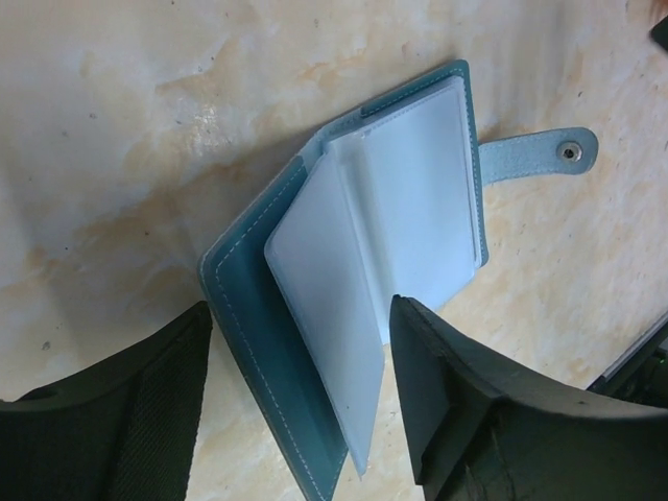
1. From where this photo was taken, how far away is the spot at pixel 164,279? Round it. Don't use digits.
fourteen centimetres
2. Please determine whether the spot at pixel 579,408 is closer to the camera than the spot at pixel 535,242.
yep
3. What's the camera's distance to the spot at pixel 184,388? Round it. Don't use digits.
ten centimetres
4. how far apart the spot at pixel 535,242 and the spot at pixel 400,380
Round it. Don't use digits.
nineteen centimetres
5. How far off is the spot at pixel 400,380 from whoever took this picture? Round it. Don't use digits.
thirteen centimetres
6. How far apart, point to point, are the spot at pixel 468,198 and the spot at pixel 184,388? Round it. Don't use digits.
fifteen centimetres
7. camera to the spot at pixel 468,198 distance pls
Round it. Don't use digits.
twenty-one centimetres
